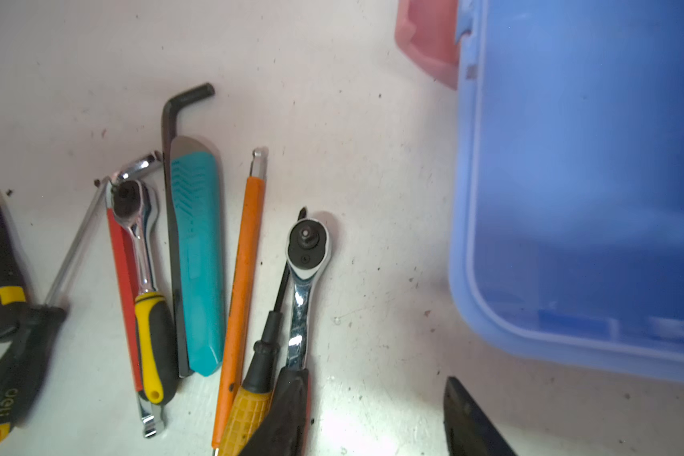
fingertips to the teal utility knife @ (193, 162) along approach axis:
132 millimetres
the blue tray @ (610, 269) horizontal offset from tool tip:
right: 131 millimetres
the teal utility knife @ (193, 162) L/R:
left
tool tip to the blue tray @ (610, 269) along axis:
59 millimetres
